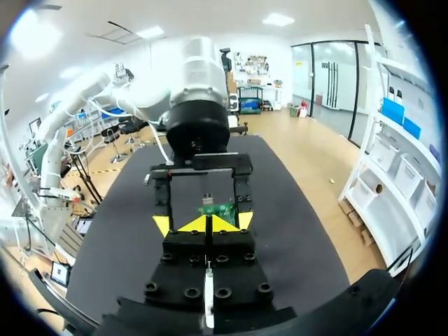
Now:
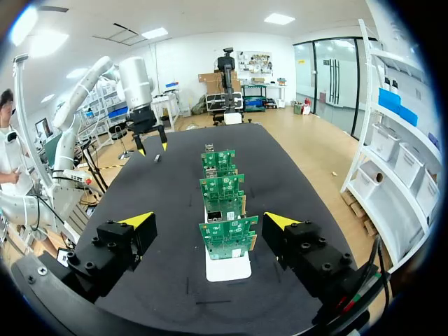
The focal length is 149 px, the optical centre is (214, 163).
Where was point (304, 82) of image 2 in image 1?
[301, 85]
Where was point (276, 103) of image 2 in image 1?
[272, 106]
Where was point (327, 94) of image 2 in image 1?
[325, 97]
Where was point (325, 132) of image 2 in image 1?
[322, 136]
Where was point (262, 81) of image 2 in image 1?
[259, 83]
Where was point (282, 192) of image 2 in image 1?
[287, 229]
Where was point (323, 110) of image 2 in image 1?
[319, 113]
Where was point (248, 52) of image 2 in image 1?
[245, 53]
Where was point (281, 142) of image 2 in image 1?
[277, 147]
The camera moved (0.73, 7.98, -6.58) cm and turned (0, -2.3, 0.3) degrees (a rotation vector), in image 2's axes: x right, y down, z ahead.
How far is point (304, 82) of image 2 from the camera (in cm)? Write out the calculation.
In image 1: (301, 85)
Lens distortion: too large to triangulate
Estimated depth ≈ 343.4 cm
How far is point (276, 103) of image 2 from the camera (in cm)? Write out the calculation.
In image 1: (272, 106)
Lens distortion: too large to triangulate
Estimated depth ≈ 388.7 cm
